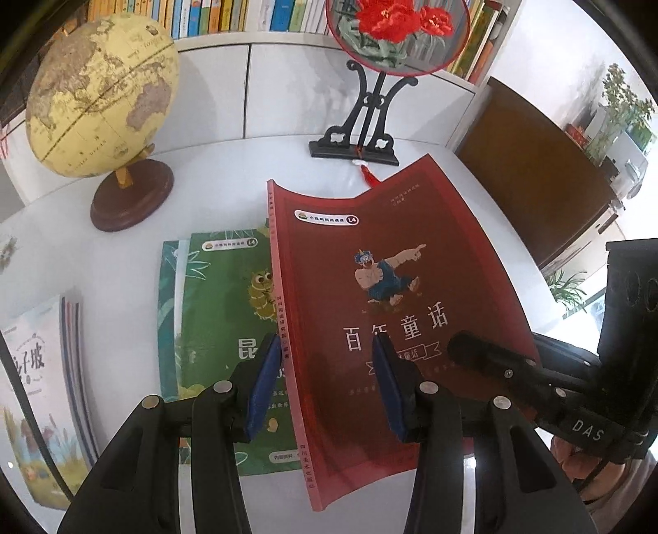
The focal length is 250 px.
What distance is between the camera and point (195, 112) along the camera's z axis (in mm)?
296

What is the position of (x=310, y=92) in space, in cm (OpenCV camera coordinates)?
(-2.6, -30.0, 34.0)

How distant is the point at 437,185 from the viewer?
0.178m

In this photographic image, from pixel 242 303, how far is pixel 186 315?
5.2 centimetres

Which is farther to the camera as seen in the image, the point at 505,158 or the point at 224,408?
the point at 505,158

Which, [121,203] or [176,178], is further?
[176,178]

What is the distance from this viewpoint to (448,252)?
0.526 feet

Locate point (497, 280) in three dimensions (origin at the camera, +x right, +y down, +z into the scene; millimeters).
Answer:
(107, 4, 132)

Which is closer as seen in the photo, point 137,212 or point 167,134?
point 137,212

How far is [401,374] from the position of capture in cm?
8.7

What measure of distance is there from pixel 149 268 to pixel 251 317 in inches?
5.44

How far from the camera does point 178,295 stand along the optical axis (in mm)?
204

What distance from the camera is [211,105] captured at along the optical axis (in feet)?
0.977

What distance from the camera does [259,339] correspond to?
0.195 meters

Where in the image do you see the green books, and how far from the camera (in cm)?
(222,329), 19.3 cm

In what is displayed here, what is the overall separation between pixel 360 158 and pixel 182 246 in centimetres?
30.5

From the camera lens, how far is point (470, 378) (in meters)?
0.126

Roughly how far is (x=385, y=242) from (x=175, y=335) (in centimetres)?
19.2

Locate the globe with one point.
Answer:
(99, 95)

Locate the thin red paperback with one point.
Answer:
(383, 312)
